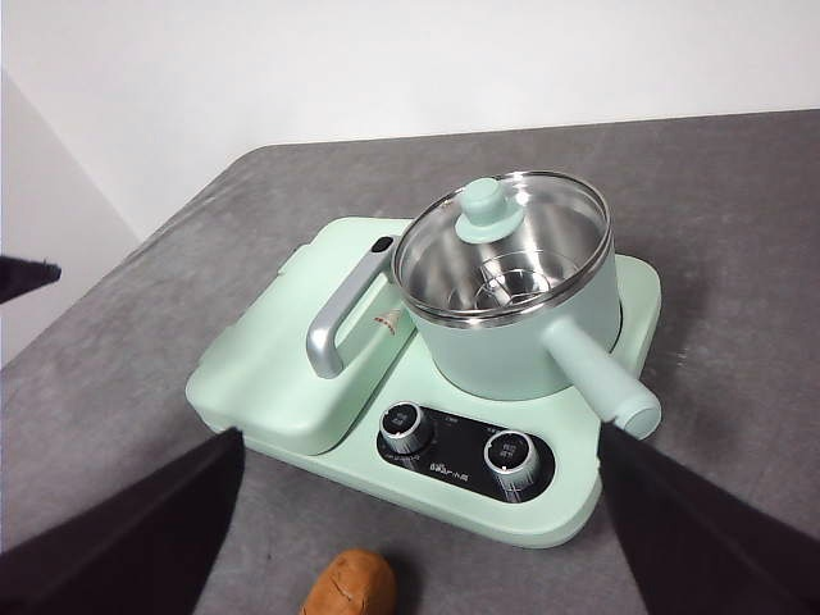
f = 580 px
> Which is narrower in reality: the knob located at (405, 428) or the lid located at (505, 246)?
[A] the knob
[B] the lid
A
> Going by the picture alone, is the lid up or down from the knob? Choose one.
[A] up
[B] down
A
